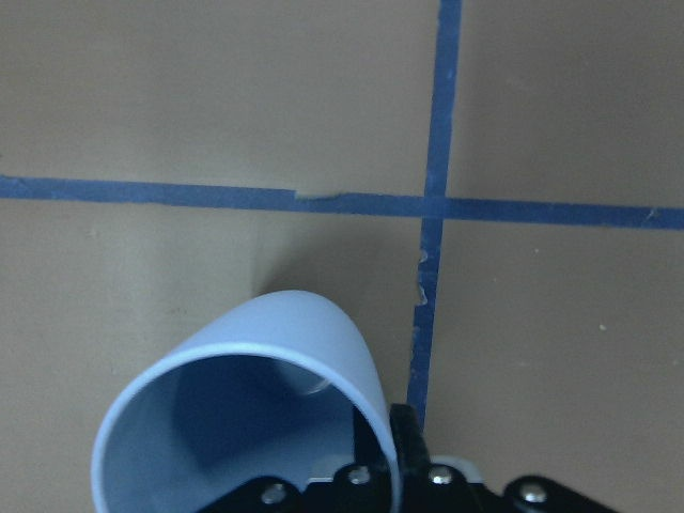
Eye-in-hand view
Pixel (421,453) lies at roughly 4.9 in from the camera.
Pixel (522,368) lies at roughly 9.6 in from the camera.
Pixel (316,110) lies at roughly 8.6 in from the camera.
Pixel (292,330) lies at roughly 6.0 in from the camera.
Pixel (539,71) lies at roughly 8.5 in from the camera.
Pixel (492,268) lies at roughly 9.2 in from the camera.
